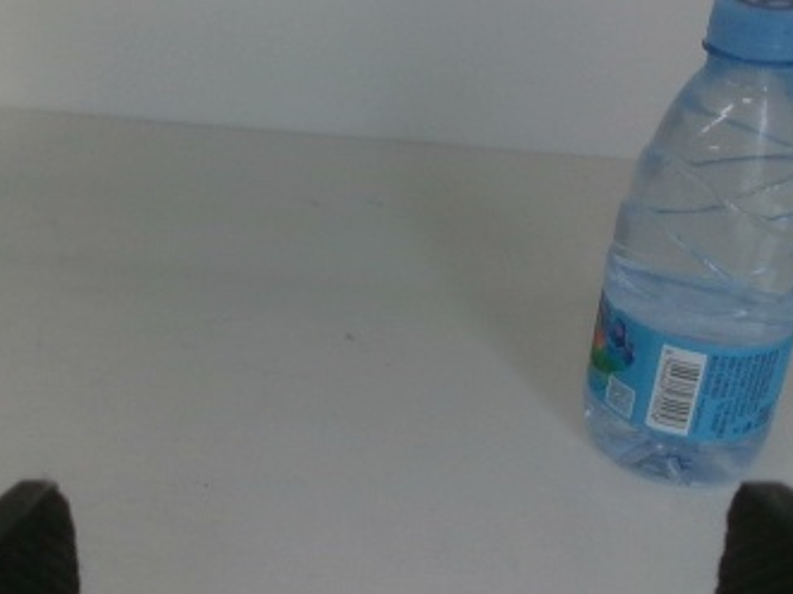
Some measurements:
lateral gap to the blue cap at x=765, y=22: right: 114 mm
